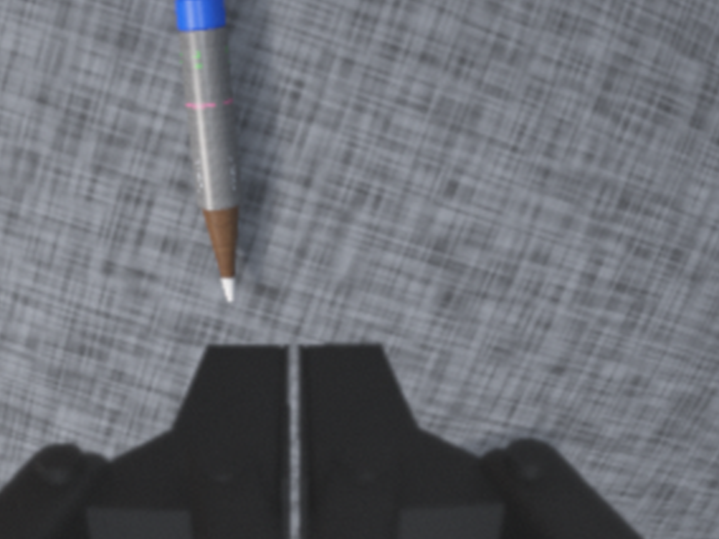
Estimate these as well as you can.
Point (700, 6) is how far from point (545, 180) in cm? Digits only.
10.3
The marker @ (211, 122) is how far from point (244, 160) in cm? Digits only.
3.0
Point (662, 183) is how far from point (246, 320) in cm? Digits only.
19.4
